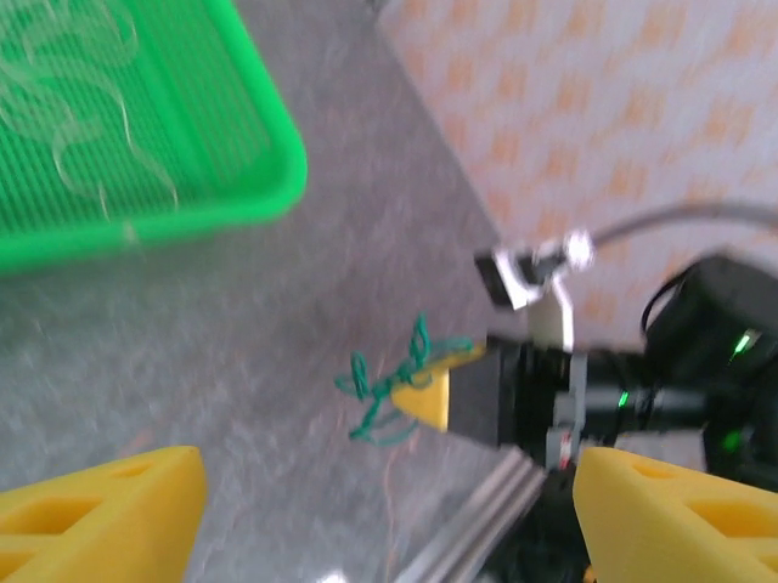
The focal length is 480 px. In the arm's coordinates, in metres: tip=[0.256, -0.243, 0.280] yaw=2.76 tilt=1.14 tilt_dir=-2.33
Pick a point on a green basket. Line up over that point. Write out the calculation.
Green basket: pixel (147, 126)
Spot straight below the gripper: (101, 545)
Error right in the picture ≈ -0.055 m (as if seen from straight overhead; perspective puts the point's pixel right of the landing spot)
Error up in the picture ≈ 0.307 m
Picture right, in the arm's axes = (cos(yaw), sin(yaw)) = (cos(2.76), sin(2.76)) = (-0.928, 0.372)
Picture up, in the arm's axes = (-sin(yaw), cos(yaw)) = (-0.372, -0.928)
Move = error right × picture right + error up × picture up = -0.055 × (-0.928, 0.372) + 0.307 × (-0.372, -0.928) = (-0.063, -0.305) m
Goal = tip + move = (0.256, -0.243) + (-0.063, -0.305) = (0.193, -0.548) m
Length of the move = √((-0.063)² + (-0.305)²) = 0.311 m
Lined up already (within 0.02 m)? 0.311 ≥ 0.02, so no
